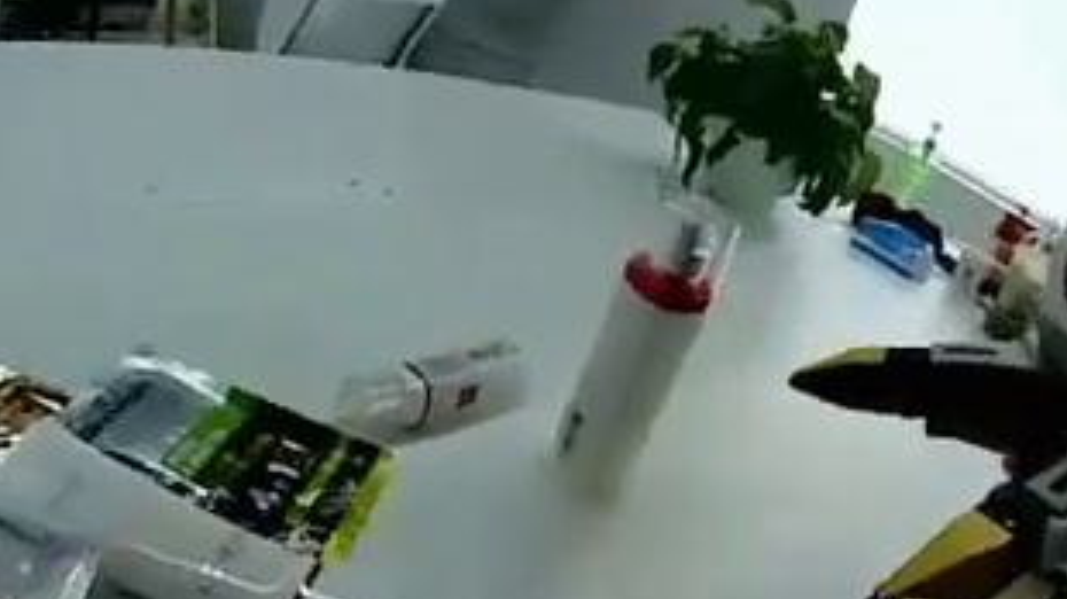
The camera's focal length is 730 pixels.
> Can the hand, opened 2 centimetres, get around the small bottle located at (666, 290)? Yes or no?
No.
> How far are the potted plant located at (772, 111) and the small bottle located at (666, 290) from each other? Measure in centimeters.
72.7
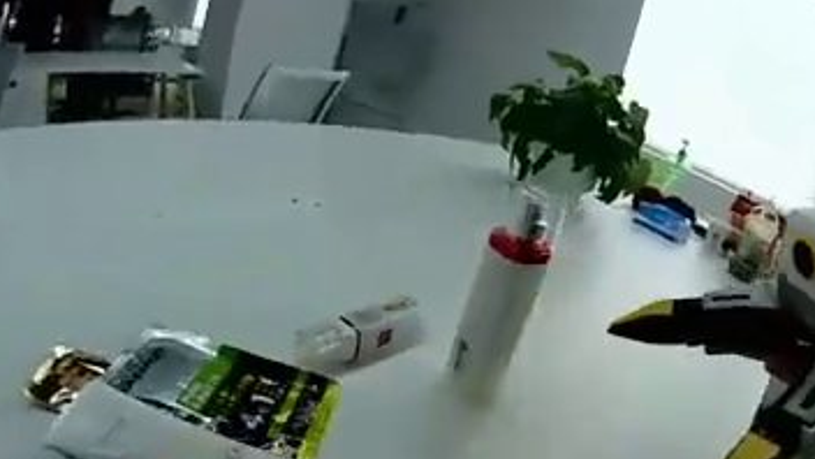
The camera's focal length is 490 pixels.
> How far are the potted plant located at (573, 140) and the small bottle located at (517, 256) from each other? Measure in centimeters.
72.6
